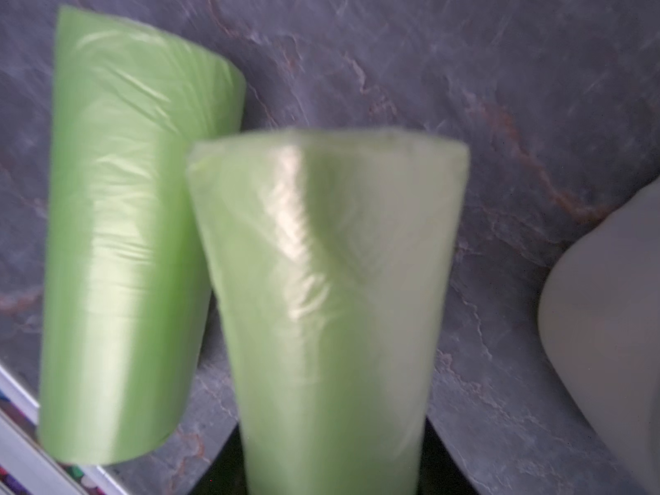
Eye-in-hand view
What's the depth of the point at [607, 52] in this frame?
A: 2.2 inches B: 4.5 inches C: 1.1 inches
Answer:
B: 4.5 inches
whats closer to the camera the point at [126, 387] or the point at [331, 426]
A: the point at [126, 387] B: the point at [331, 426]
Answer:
B: the point at [331, 426]
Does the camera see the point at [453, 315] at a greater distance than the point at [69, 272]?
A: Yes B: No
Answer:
A: Yes
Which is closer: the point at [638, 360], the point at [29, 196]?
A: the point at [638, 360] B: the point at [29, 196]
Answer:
A: the point at [638, 360]
